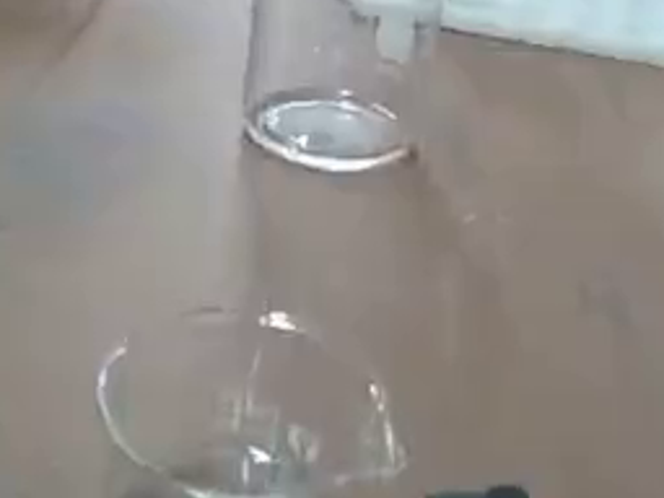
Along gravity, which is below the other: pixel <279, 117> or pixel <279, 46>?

Pixel <279, 117>.

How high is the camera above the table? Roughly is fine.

About 7 in.

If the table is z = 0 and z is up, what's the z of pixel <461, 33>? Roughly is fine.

About 0 in.

